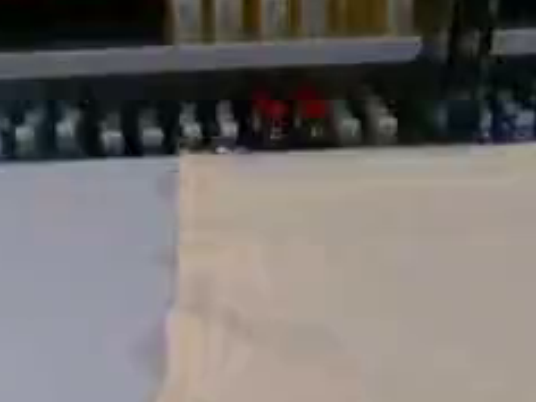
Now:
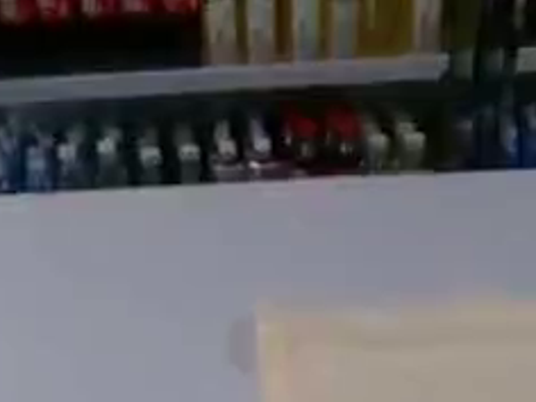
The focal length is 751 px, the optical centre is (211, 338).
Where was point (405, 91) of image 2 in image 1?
[377, 74]
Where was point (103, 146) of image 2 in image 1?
[62, 128]
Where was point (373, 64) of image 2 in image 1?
[345, 44]
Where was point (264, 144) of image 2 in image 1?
[231, 128]
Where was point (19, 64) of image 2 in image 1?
out of view
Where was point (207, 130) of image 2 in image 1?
[173, 113]
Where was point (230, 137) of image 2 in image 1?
[196, 120]
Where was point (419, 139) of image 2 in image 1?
[391, 124]
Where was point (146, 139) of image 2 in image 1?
[108, 122]
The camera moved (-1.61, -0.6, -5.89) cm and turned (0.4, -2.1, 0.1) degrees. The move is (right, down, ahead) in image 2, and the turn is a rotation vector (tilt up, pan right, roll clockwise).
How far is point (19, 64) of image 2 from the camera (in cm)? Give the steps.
Match in image 1: out of view, so can't triangulate
Estimated depth ≈ 131.4 cm
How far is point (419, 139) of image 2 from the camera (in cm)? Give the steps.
Match in image 1: (391, 124)
Lens distortion: small
Without the rotation = (391, 124) rotated by (-0.4, 2.1, -0.1) degrees = (420, 127)
Shift in y = 127 - 139 = -12 px
Pixels from centre = 127 - 338 = -211 px
Depth = (focal length * move down - pixels from centre * move ahead) / shift = (751 * (-0.6) - (-211) * (-5.89)) / (-12) = (-450.6 - 1242.79) / (-12) = -1693.39 / (-12) = 141.1 cm
